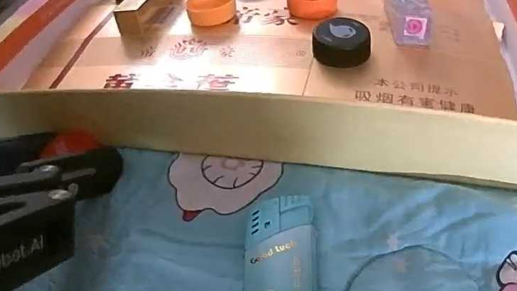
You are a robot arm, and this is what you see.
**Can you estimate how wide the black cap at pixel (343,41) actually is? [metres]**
~0.028 metres

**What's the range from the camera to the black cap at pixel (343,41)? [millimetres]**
~202 millimetres

